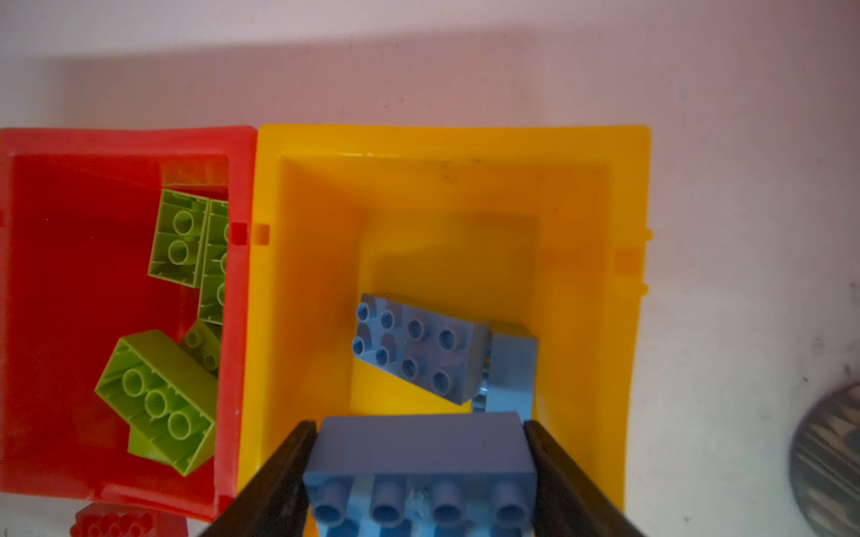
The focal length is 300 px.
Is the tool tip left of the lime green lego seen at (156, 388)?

no

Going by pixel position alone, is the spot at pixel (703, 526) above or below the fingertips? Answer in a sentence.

In the 2D image, the spot at pixel (703, 526) is below the fingertips.

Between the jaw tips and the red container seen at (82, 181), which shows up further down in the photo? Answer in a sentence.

The jaw tips are further down in the photo.

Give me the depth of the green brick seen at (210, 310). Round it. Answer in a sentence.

Measured from the camera, the green brick seen at (210, 310) is 17 centimetres away.

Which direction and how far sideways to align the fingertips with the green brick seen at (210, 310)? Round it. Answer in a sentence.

Lining my fingers up with the green brick seen at (210, 310) takes a sideways move of 11 centimetres left.

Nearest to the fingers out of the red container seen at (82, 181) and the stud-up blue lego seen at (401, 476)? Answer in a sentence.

For the red container seen at (82, 181) versus the stud-up blue lego seen at (401, 476), the item nearer the tool tip is the stud-up blue lego.

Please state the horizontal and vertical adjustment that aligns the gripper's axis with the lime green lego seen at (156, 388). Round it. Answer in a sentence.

In the gripper's own frame, pointing the fingers straight at the lime green lego seen at (156, 388) calls for a shift of 13 centimetres left and 3 centimetres down.

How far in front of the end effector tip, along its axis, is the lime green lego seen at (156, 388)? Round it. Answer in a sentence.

Measured along the approach axis, the fingertips are short of the lime green lego seen at (156, 388) by 5 centimetres.

